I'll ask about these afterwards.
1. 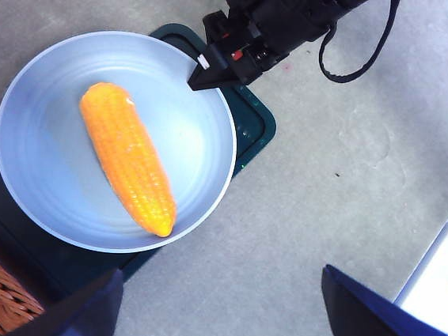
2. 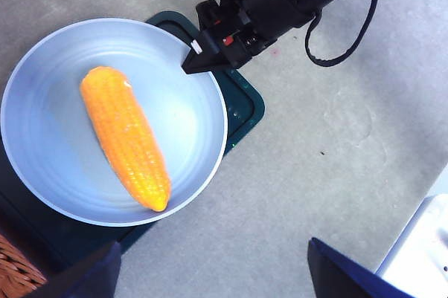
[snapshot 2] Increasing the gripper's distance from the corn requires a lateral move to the right.
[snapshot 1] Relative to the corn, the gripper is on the right.
